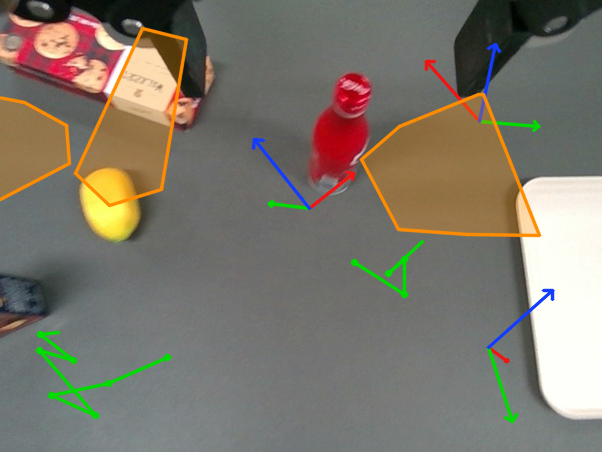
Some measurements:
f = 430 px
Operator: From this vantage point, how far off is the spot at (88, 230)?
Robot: approximately 491 mm
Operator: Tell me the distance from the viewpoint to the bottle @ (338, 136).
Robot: approximately 376 mm
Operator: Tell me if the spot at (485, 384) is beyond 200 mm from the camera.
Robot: yes
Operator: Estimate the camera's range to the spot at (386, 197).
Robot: approximately 500 mm
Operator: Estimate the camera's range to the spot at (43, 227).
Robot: approximately 492 mm
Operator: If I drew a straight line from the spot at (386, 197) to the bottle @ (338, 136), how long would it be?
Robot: approximately 148 mm
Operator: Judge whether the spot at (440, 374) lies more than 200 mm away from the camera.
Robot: yes
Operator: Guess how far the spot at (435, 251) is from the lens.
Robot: approximately 486 mm
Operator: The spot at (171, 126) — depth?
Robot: approximately 518 mm
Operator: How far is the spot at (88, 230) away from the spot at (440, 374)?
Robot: approximately 426 mm
